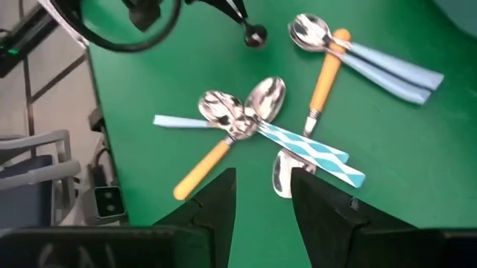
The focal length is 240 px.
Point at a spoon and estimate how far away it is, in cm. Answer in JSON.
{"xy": [421, 77], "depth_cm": 21.9}
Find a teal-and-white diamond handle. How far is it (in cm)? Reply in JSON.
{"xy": [318, 153], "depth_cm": 23.9}
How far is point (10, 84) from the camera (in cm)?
232.5
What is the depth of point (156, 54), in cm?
37.2
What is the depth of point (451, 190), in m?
0.204
